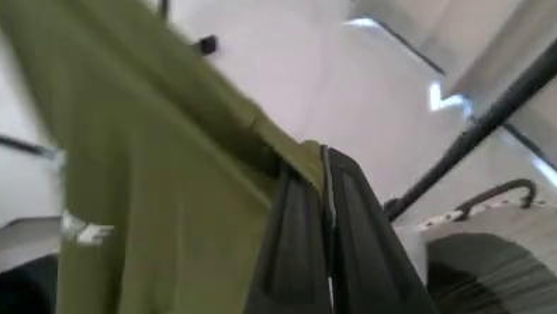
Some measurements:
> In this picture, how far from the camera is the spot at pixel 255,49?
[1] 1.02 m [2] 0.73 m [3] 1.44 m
3
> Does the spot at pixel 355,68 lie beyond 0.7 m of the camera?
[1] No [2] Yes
2
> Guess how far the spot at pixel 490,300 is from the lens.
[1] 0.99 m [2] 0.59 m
1
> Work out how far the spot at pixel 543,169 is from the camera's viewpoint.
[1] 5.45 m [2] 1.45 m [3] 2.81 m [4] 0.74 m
2
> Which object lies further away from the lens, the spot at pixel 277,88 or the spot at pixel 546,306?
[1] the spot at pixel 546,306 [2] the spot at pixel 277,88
2
